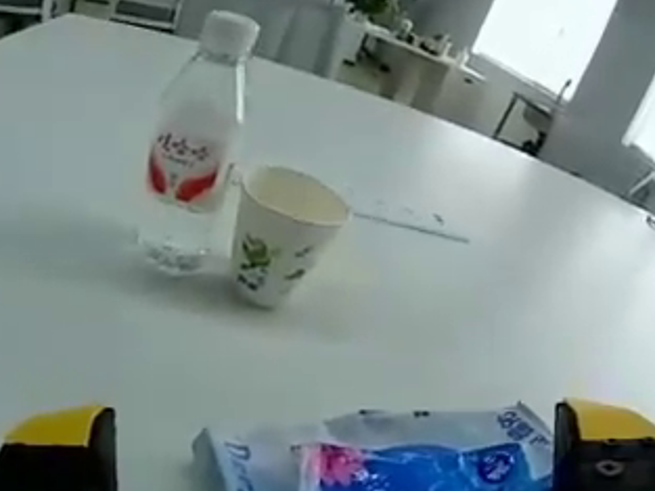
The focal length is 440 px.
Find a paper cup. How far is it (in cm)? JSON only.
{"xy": [281, 243], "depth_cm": 26.9}
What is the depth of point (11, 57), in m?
0.500
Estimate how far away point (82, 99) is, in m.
0.469
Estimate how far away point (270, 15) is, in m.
1.089
